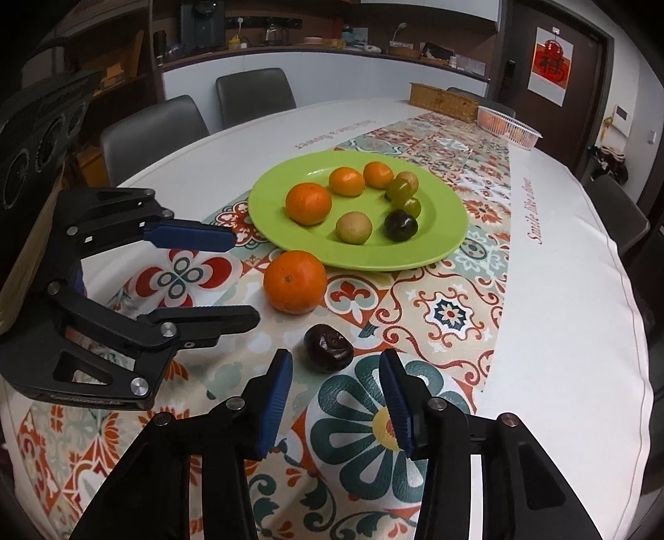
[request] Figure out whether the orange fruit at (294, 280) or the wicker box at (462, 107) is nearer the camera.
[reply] The orange fruit is nearer the lens.
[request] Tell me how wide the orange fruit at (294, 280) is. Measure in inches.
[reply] I'd say 1.5 in.
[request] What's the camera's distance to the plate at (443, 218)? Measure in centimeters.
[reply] 22.5 cm, roughly.
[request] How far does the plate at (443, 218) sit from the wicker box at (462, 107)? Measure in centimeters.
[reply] Approximately 78.7 cm.
